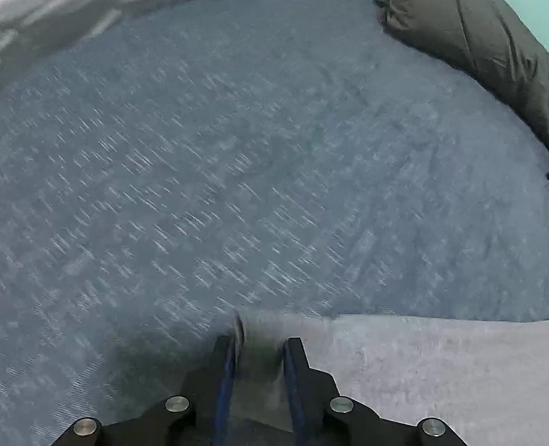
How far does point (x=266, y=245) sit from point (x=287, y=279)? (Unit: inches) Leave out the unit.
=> 1.1
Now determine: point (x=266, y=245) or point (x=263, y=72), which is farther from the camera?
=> point (x=263, y=72)
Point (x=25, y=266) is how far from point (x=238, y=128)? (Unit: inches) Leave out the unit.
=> 8.0
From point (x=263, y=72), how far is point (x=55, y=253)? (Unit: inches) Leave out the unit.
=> 10.9
